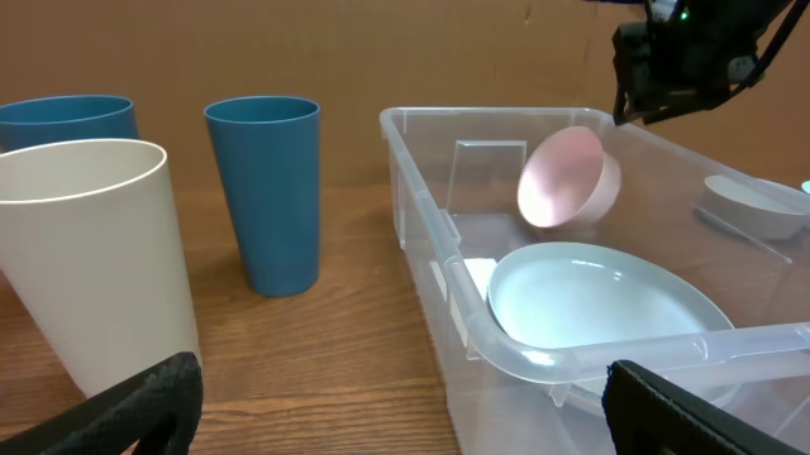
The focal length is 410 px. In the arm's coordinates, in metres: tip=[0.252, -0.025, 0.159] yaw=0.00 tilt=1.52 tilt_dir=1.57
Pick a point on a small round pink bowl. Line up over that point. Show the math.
Small round pink bowl: at (570, 185)
Spot straight below the gripper: below the image
Offset right in the image ≈ 0.187 m
Offset up in the image ≈ 0.356 m
Image right, in the arm's axes = (cos(yaw), sin(yaw)) = (cos(0.00), sin(0.00)) = (1.000, 0.000)
Image up, in the arm's axes = (-sin(yaw), cos(yaw)) = (0.000, 1.000)
Move = offset right × image right + offset up × image up = 0.187 × (1.000, 0.000) + 0.356 × (0.000, 1.000) = (0.187, 0.356) m
Target = tip + move = (0.252, -0.025) + (0.187, 0.356) = (0.439, 0.331) m
Length of the move = √(0.187² + 0.356²) = 0.402 m
Lined up before the move (within 0.02 m)? 0.402 ≥ 0.02, so no
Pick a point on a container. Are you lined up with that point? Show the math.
Container: at (460, 147)
Spot straight below the gripper: below the image
Offset right in the image ≈ 0.068 m
Offset up in the image ≈ 0.407 m
Image right, in the arm's axes = (cos(yaw), sin(yaw)) = (cos(0.00), sin(0.00)) = (1.000, 0.000)
Image up, in the arm's axes = (-sin(yaw), cos(yaw)) = (0.000, 1.000)
Move = offset right × image right + offset up × image up = 0.068 × (1.000, 0.000) + 0.407 × (0.000, 1.000) = (0.068, 0.407) m
Target = tip + move = (0.252, -0.025) + (0.068, 0.407) = (0.320, 0.382) m
Length of the move = √(0.068² + 0.407²) = 0.413 m
Lined up (within 0.02 m)? 0.413 ≥ 0.02, so no
